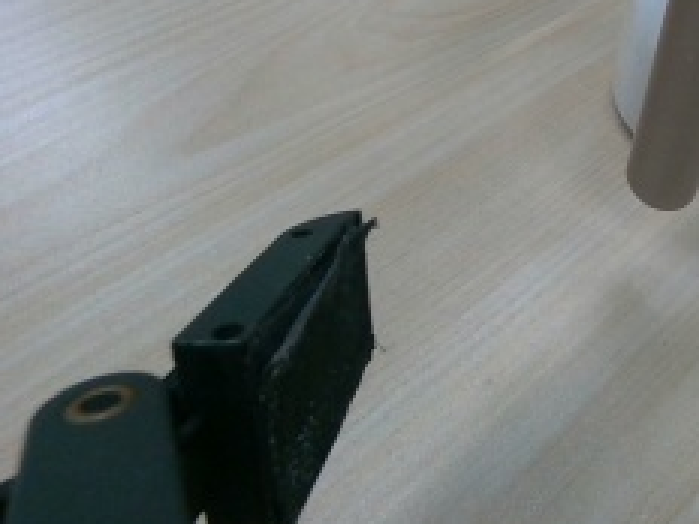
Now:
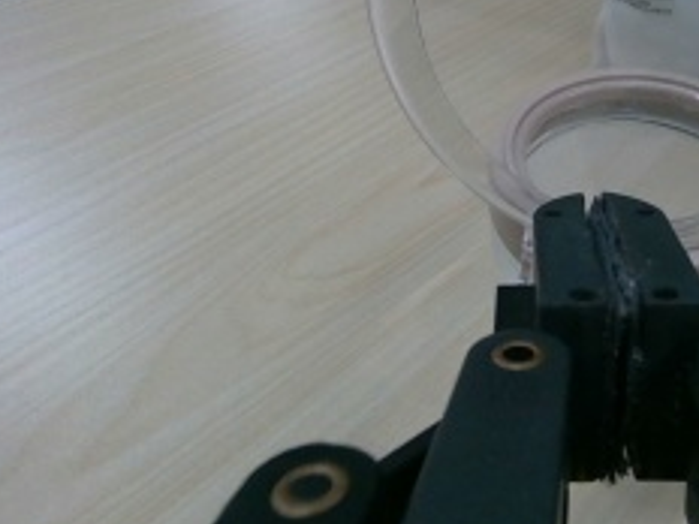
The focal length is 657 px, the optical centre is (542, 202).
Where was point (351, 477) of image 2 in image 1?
on the gripper
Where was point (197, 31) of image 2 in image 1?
out of view
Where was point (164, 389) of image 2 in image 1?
[266, 94]
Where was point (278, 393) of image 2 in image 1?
[384, 107]
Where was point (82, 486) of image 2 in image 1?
[190, 164]
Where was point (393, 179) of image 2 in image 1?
out of view
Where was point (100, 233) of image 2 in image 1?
out of view
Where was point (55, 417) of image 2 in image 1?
[158, 106]
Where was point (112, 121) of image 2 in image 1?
out of view
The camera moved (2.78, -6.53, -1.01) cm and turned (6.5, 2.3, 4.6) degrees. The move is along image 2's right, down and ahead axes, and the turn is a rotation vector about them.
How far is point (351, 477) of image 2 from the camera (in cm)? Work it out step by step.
Same point in image 1: it moves with the camera, so can't triangulate
Depth by eye ≈ 5.8 cm
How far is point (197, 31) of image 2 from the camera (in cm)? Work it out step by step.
Same point in image 1: out of view, so can't triangulate
Depth by eye ≈ 38.6 cm
